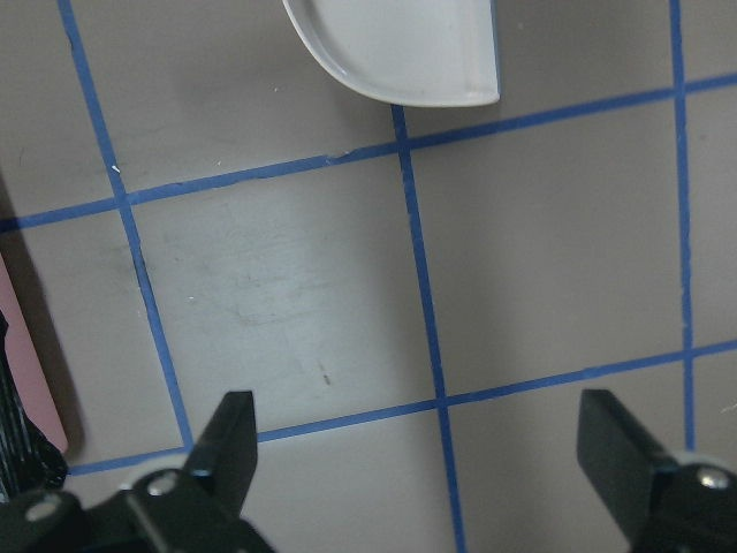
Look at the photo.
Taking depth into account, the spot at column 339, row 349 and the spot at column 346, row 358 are 1 cm apart.
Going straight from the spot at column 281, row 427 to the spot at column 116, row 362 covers 16 cm.
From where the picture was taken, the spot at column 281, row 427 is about 50 cm away.
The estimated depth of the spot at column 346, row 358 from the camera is 49 cm.
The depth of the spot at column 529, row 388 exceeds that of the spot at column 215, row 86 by 8 cm.
